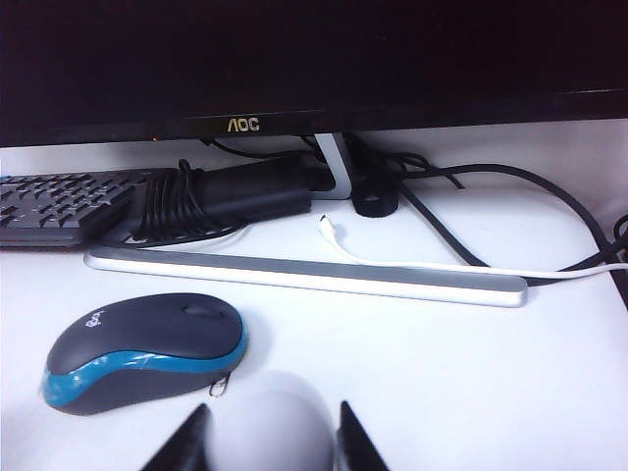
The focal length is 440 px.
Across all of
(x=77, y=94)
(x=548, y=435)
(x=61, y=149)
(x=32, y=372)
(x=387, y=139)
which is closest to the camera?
(x=548, y=435)

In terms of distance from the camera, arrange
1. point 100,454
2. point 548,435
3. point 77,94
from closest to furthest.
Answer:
point 548,435 < point 100,454 < point 77,94

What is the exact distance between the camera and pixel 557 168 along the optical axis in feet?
1.11

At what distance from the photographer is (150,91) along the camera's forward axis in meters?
0.30

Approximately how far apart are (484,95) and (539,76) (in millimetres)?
27

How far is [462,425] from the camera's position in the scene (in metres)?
0.18

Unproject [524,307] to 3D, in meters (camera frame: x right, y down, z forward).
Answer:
(0.108, 0.039, 0.236)

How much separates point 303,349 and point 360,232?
119mm

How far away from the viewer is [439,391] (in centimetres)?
19.7

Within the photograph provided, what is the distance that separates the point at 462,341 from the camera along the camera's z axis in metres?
0.22

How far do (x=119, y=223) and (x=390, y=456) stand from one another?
0.971ft

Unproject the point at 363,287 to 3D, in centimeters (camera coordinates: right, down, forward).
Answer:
(2.6, 3.1, 26.5)

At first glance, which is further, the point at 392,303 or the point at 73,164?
the point at 73,164

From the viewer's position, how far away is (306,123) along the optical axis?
0.919 ft

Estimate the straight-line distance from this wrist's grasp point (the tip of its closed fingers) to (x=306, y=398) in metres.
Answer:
0.11

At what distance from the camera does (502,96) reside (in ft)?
0.78

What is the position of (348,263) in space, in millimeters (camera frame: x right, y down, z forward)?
(19, 19, 291)

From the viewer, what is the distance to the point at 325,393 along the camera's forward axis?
8.05 inches

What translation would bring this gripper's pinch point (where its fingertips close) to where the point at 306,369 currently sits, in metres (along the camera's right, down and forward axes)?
(0.003, 0.029, 0.123)

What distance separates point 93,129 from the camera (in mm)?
334

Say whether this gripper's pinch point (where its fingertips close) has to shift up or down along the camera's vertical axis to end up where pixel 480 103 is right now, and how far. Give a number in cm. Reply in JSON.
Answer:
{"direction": "up", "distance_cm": 10.8}

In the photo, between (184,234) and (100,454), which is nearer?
(100,454)

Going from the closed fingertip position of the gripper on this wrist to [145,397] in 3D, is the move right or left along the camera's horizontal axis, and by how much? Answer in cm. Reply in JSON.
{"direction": "left", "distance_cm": 7.1}

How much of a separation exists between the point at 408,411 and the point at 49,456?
0.16 meters

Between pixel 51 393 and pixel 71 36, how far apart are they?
231 mm

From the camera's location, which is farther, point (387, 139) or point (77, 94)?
point (387, 139)

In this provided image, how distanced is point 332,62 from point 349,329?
15.1cm
